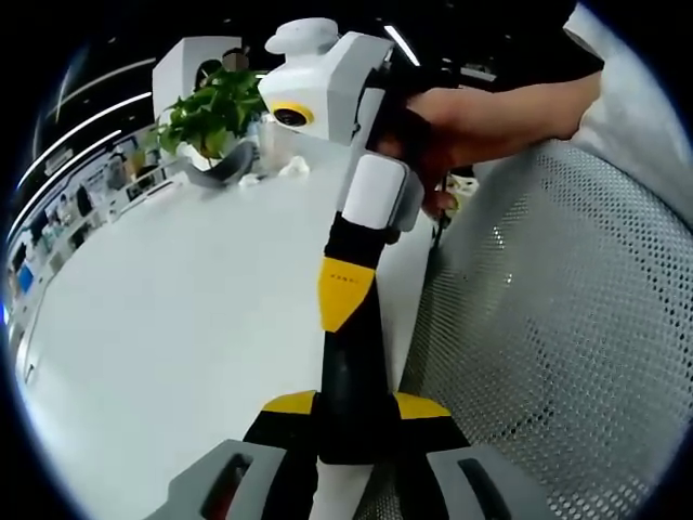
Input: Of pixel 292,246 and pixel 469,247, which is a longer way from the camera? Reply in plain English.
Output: Pixel 292,246, I'd say.
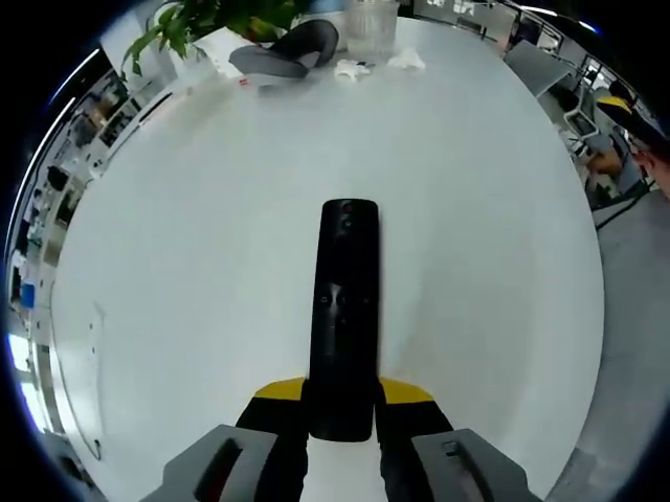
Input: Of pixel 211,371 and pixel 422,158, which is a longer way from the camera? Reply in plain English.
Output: Pixel 422,158, I'd say.
